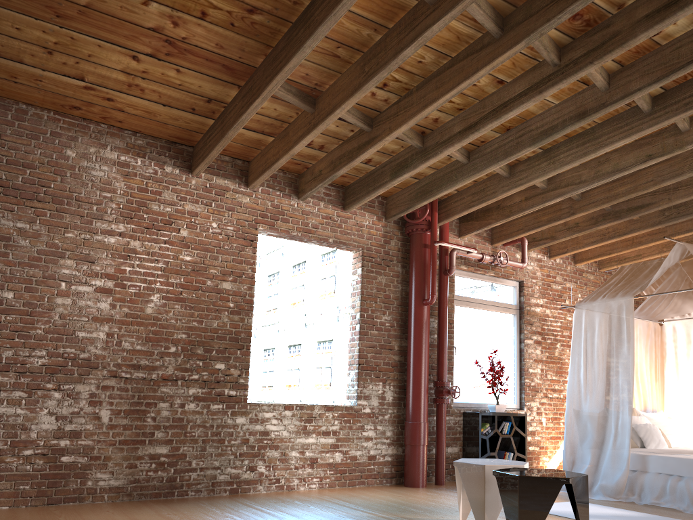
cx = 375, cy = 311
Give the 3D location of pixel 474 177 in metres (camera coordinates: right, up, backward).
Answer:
(0.97, 1.34, -5.98)

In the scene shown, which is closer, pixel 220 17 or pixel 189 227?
pixel 220 17

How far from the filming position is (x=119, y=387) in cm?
531

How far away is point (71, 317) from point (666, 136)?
5587 millimetres

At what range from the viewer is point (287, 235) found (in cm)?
650

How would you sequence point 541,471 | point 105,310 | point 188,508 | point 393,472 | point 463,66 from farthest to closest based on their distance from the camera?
point 393,472 → point 105,310 → point 188,508 → point 463,66 → point 541,471

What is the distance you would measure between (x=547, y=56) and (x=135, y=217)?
12.5 feet

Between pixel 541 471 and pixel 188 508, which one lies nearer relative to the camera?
pixel 541 471

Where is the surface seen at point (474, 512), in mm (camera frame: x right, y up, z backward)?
(730, -1473, -4386)

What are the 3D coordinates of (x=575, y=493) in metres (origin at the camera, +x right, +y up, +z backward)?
(1.25, -1.14, -3.73)

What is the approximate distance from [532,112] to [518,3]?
145 centimetres

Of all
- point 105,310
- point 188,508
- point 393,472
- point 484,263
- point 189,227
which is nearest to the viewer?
point 188,508

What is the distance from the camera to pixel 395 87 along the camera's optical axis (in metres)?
4.90

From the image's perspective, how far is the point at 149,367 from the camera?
5.48 metres

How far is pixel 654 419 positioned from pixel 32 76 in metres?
7.39

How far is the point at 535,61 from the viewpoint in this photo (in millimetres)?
4558

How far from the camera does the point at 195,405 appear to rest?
18.6ft

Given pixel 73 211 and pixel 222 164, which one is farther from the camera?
pixel 222 164

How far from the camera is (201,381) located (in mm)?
5734

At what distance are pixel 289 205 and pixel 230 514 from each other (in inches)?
128

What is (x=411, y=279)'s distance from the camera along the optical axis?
706 cm

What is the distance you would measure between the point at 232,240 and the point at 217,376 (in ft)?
4.53

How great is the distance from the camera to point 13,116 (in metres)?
5.08
